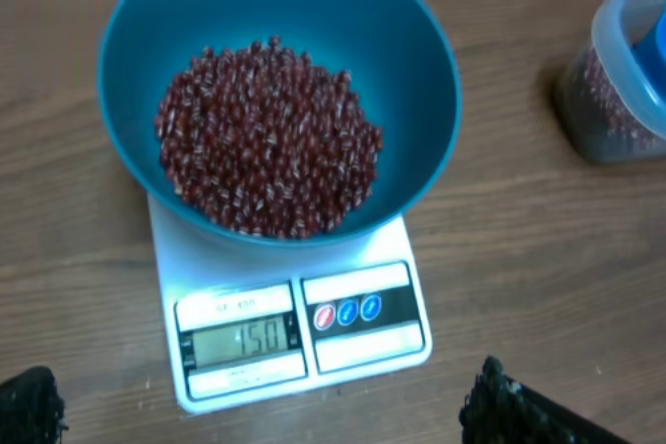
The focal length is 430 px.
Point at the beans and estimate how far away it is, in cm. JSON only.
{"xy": [269, 140], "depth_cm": 23.8}
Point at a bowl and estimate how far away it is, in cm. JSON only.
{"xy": [422, 82], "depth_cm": 22.7}
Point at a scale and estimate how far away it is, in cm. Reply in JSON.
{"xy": [372, 348], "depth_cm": 25.4}
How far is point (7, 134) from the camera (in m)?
0.283
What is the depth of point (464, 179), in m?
0.314
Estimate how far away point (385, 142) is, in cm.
25.3
